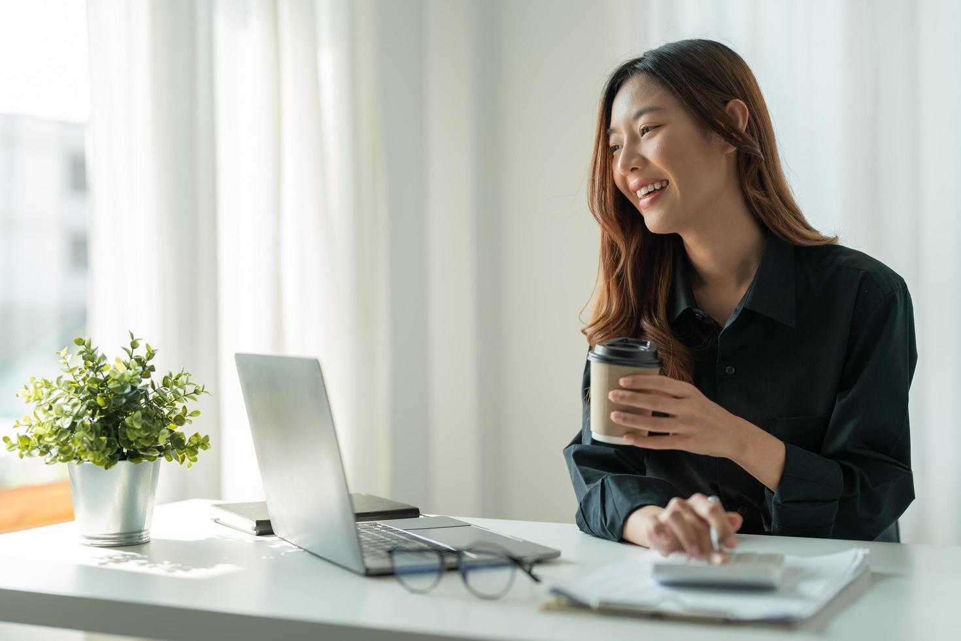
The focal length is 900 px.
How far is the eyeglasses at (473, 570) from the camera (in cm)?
95.0
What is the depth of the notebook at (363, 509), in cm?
129.4
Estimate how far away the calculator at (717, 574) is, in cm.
84.6
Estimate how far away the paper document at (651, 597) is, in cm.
82.8
